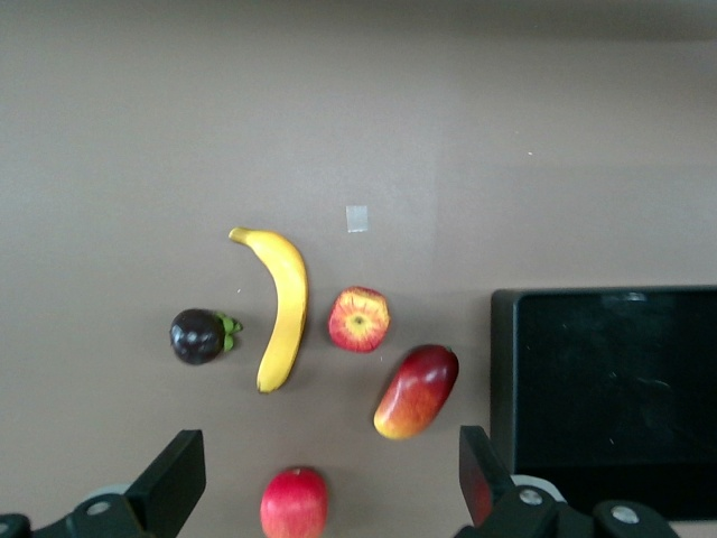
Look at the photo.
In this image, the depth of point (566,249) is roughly 51 cm.
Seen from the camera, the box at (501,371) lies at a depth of 47 cm.
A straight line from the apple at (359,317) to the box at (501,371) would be 17 cm long.
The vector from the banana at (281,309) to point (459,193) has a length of 24 cm.
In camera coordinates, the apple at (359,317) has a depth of 45 cm.
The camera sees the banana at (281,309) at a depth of 48 cm.
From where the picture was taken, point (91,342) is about 51 cm away.
